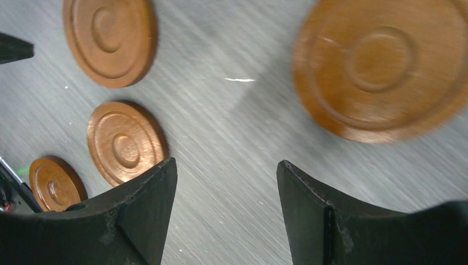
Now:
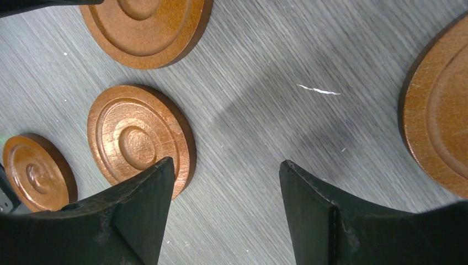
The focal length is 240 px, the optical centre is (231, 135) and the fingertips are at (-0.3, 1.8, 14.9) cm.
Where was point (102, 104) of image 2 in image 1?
[95, 119]
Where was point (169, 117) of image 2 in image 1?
[143, 121]
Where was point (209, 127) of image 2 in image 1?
[173, 124]
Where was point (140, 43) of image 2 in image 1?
[114, 69]
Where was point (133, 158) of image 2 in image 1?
[124, 159]
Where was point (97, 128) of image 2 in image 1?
[94, 139]
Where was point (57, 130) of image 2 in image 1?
[67, 149]
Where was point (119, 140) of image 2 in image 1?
[111, 146]
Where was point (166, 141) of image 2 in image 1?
[145, 141]
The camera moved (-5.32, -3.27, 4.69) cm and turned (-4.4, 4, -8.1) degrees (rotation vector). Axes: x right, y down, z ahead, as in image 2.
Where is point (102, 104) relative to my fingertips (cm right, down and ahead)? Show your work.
In image 1: (95, 119)
Lens distortion: small
Without the rotation = (95, 119) rotated by (4.4, -4, 8.1) degrees = (75, 78)
Parallax in x = 75 - 102 = -27 px
Pixels from centre = 75 - 231 = -156 px
Depth = (focal length * move right - pixels from centre * move ahead) / parallax = (240 * (-5.32) - (-156) * 4.69) / (-27) = (-1276.8 - (-731.64)) / (-27) = -545.16 / (-27) = 20.2 cm
Right of the camera = (x - centre x) * depth / focal length = (102 - 231) * 20.2 / 240 = -10.9 cm
Down from the camera = (y - centre y) * depth / focal length = (104 - 135) * 20.2 / 240 = -2.6 cm
From the fingertips = (right, down, depth) - fingertips = (-10.9, -2.6, 20.2) - (-0.3, 1.8, 14.9) = (-10.6, -4.4, 5.3) cm
Would the fingertips close on that exact spot? no
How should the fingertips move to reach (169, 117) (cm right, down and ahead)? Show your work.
In image 1: (143, 121)
Lens distortion: small
Without the rotation = (143, 121) rotated by (4.4, -4, 8.1) degrees = (127, 88)
Parallax in x = 127 - 169 = -42 px
Pixels from centre = 127 - 231 = -104 px
Depth = (focal length * move right - pixels from centre * move ahead) / parallax = (240 * (-5.32) - (-104) * 4.69) / (-42) = (-1276.8 - (-487.76)) / (-42) = -789.04 / (-42) = 18.8 cm
Right of the camera = (x - centre x) * depth / focal length = (169 - 231) * 18.8 / 240 = -4.9 cm
Down from the camera = (y - centre y) * depth / focal length = (117 - 135) * 18.8 / 240 = -1.4 cm
From the fingertips = (right, down, depth) - fingertips = (-4.9, -1.4, 18.8) - (-0.3, 1.8, 14.9) = (-4.6, -3.2, 3.9) cm
Would the fingertips close on that exact spot? no
